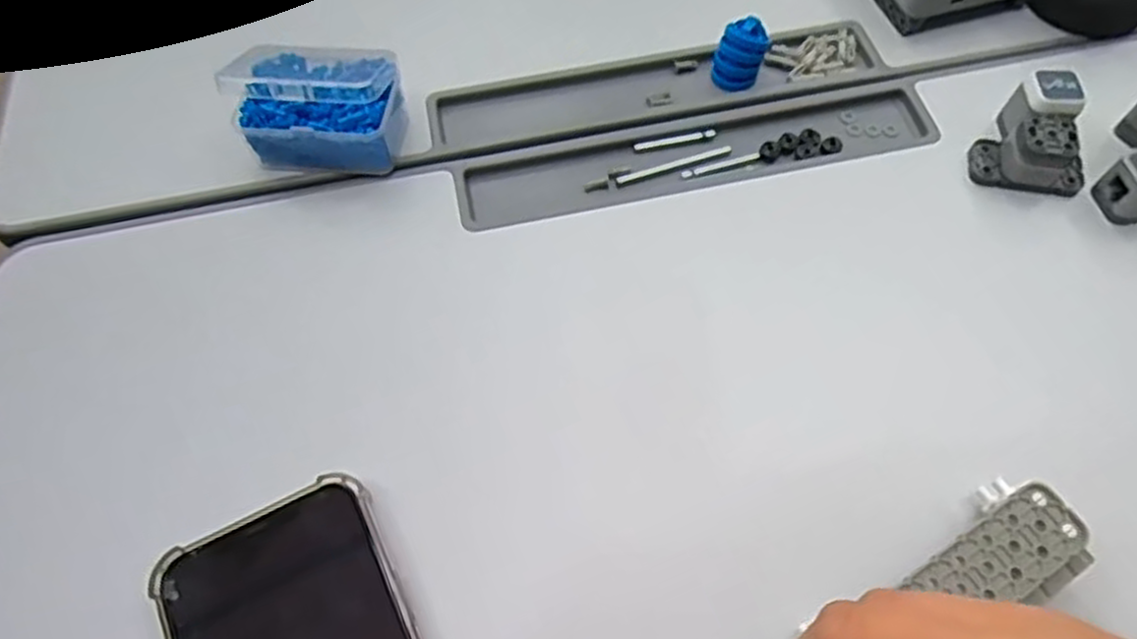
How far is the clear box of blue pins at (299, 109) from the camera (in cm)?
35.4
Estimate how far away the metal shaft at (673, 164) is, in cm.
36.7
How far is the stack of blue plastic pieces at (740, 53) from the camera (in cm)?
38.7
